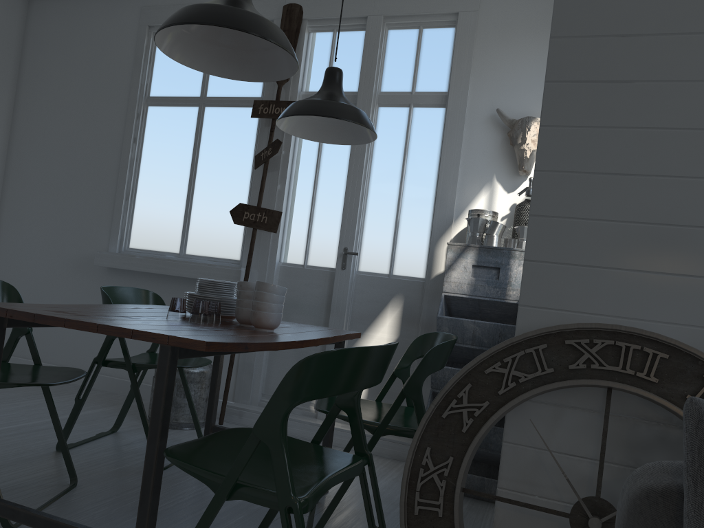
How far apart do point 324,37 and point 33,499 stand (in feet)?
12.8

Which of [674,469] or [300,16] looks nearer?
[674,469]

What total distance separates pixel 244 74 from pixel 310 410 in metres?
2.68

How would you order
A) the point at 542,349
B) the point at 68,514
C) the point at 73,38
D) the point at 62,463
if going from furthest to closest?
the point at 73,38 → the point at 62,463 → the point at 68,514 → the point at 542,349

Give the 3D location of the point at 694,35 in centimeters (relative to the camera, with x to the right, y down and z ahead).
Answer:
(105, -73, 186)

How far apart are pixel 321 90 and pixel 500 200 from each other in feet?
4.91

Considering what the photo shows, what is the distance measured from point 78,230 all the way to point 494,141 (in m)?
3.82

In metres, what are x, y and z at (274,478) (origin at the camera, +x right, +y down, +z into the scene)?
(-0.21, 0.54, 1.62)

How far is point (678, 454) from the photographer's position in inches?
70.8

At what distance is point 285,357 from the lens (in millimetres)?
4891

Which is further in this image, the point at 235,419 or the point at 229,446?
the point at 235,419

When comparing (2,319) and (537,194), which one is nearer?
(537,194)

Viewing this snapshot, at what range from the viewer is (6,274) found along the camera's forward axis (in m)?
5.93

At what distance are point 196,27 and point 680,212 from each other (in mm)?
2225

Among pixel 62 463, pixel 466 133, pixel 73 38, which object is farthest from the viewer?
pixel 73 38

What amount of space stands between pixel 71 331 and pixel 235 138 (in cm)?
235

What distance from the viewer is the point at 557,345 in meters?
1.88

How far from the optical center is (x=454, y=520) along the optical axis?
6.05 feet

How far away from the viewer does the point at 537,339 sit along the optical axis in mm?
1904

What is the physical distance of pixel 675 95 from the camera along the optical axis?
1.87 meters

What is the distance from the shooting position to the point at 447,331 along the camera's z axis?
3732mm

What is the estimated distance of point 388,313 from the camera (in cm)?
462

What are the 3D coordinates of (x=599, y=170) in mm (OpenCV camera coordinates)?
(784, -330, 1928)
